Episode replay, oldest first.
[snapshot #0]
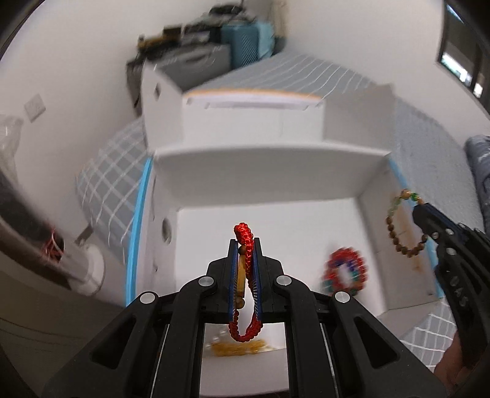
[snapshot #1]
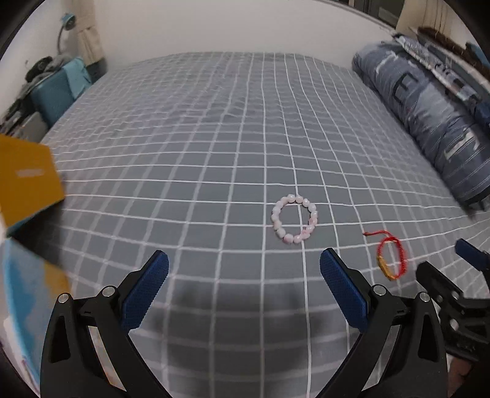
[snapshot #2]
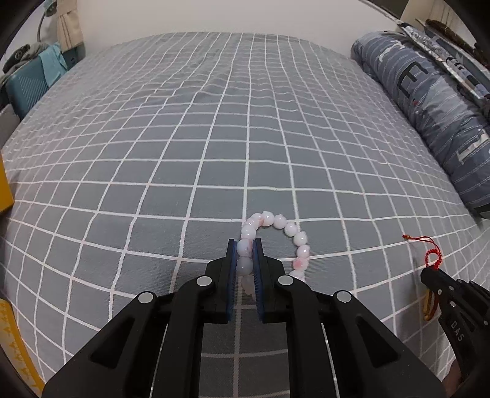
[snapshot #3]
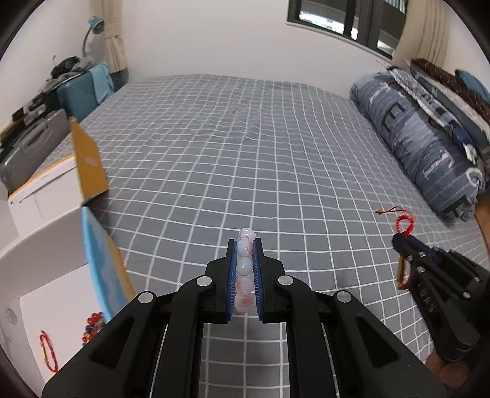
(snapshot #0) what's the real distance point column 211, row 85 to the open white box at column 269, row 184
Around 58.1cm.
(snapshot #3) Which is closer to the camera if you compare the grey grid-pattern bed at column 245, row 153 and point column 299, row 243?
Point column 299, row 243 is nearer.
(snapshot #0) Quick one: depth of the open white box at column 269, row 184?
Estimated at 26.0cm.
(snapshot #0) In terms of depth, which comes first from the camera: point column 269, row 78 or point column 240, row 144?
I'd say point column 240, row 144.
